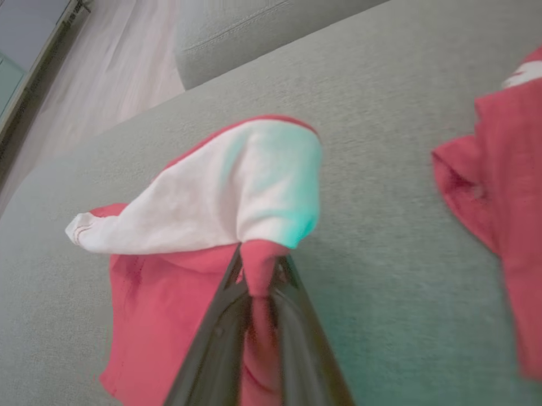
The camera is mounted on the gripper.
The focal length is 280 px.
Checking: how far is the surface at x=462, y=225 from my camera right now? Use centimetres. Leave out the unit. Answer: 14.8
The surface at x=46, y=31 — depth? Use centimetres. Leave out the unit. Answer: 206.3
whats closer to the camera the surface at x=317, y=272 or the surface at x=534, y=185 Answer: surface at x=534, y=185
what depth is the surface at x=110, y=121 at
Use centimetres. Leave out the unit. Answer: 129.8
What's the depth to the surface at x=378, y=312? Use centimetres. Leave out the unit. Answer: 14.7
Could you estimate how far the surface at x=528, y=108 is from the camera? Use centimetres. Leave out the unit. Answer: 12.2
